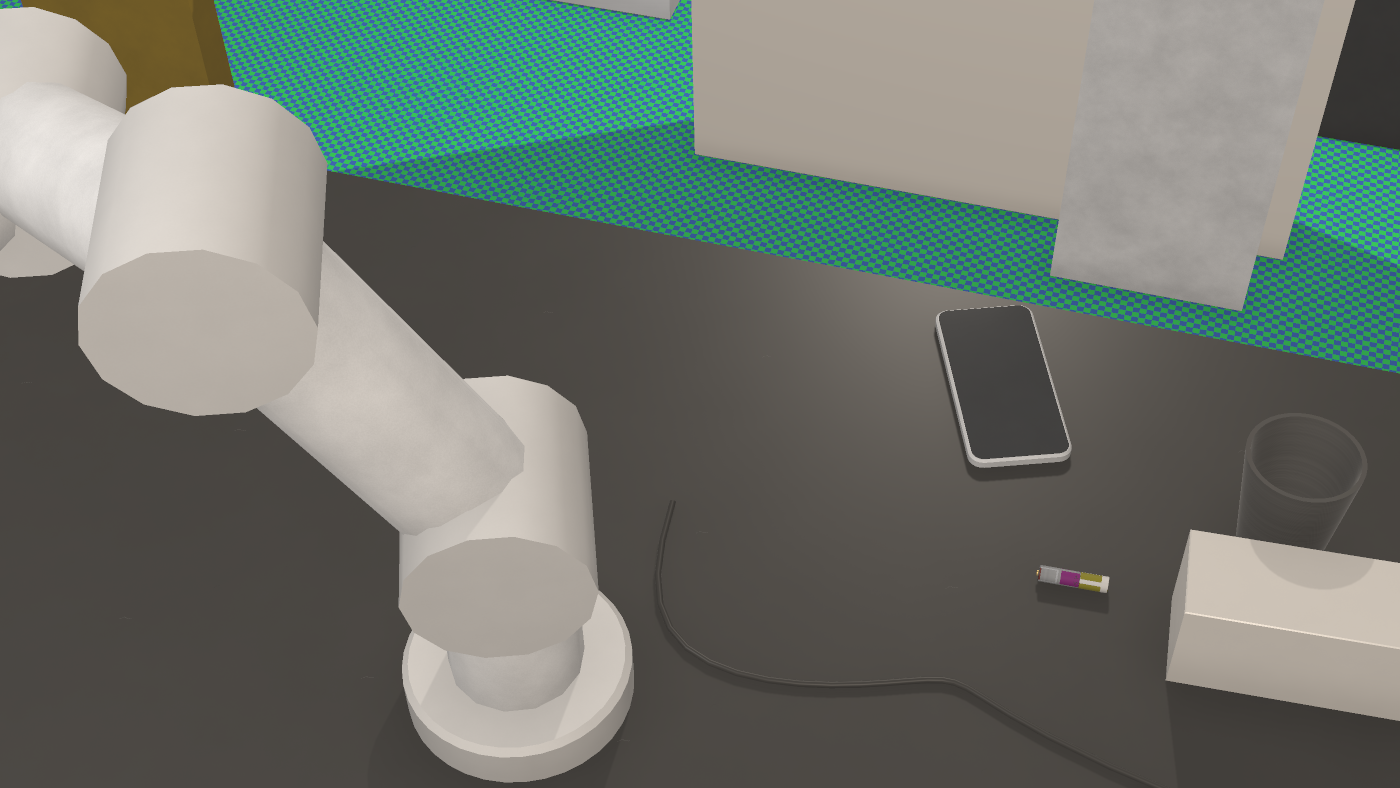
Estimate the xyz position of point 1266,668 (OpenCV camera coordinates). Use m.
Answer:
(0.337, 0.163, 1.149)

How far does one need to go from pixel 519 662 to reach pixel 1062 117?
169.8cm

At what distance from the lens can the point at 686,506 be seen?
1.28m

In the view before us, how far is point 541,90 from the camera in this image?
295.1 centimetres

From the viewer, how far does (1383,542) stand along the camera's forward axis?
4.100 feet

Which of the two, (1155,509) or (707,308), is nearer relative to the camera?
(1155,509)

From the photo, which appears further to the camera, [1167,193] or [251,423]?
[1167,193]

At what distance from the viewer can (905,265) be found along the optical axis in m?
2.67

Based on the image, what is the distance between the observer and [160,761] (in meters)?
1.15

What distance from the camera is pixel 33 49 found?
42.57 inches

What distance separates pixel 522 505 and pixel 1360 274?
1.94 meters

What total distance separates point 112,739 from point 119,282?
428mm

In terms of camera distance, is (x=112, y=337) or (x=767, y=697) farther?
(x=767, y=697)

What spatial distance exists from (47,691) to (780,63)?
1.70 m

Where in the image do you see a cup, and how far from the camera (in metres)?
(1301,471), 1.224 metres

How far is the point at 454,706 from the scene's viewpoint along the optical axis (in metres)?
1.13

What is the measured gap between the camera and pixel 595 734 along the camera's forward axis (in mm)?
1132

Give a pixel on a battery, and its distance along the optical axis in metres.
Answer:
(1073, 578), 1.222 metres

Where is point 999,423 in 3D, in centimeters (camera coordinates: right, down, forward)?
(20.4, 2.0, 131.4)
